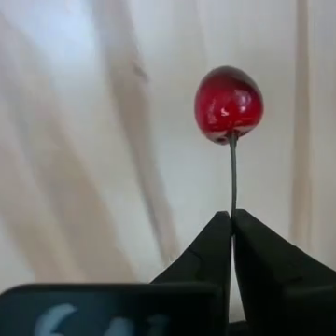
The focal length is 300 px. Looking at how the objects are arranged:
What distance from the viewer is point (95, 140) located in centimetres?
14.1

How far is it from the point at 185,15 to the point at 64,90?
0.058 m

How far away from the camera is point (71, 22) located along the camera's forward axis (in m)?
0.120

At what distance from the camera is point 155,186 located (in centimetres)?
15.0

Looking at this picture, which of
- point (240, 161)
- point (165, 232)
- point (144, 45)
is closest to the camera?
point (144, 45)

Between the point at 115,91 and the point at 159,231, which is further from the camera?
the point at 159,231

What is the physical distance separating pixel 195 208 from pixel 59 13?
103 mm

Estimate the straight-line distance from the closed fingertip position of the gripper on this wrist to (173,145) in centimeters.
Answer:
4.9

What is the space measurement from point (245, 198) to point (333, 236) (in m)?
0.060

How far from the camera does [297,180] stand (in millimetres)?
146

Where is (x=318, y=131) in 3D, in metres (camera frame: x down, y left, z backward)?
(-0.017, -0.070, -0.134)

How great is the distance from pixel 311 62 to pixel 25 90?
0.120 meters

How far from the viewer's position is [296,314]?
0.157 feet

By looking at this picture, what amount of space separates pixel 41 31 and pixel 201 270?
4.30 inches

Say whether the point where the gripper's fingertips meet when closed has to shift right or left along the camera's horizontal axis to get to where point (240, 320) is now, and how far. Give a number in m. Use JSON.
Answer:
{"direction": "right", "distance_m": 0.026}

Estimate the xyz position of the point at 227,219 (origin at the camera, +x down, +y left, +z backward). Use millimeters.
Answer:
(16, -19, -96)

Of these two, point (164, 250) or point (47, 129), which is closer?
point (47, 129)

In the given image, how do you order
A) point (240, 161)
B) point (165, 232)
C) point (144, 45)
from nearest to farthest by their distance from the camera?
point (144, 45) < point (240, 161) < point (165, 232)

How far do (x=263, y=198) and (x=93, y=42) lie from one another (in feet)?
0.347

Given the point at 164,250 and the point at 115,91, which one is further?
the point at 164,250

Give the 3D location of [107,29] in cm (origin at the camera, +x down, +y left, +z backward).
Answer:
(-5.3, 2.3, -12.0)

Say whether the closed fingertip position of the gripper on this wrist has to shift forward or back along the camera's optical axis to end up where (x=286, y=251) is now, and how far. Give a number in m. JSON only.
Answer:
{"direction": "back", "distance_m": 0.039}

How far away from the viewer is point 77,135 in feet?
0.459

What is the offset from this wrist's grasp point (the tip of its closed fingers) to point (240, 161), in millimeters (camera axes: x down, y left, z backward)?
(-24, -12, -35)

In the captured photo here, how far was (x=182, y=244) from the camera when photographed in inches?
6.57

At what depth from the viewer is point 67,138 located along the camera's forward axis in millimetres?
141

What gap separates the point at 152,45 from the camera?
0.121 metres
